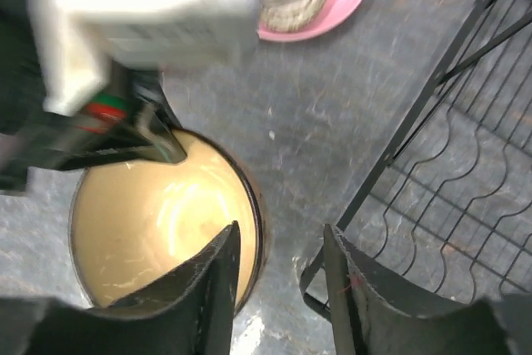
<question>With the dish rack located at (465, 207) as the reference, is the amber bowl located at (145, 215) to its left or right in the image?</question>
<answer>left</answer>
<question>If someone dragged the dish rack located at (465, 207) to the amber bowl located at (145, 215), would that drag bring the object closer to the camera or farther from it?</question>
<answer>closer</answer>
